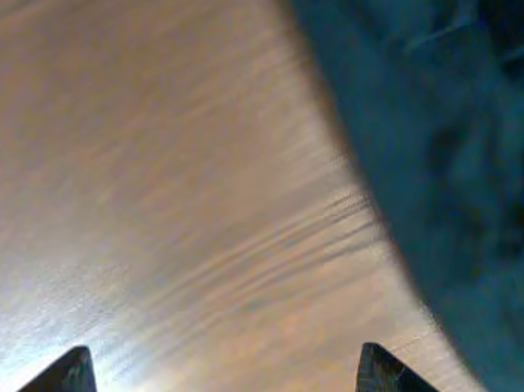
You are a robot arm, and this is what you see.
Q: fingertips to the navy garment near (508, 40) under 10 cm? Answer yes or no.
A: no
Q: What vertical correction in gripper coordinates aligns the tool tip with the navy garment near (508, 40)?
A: up by 4.2 cm
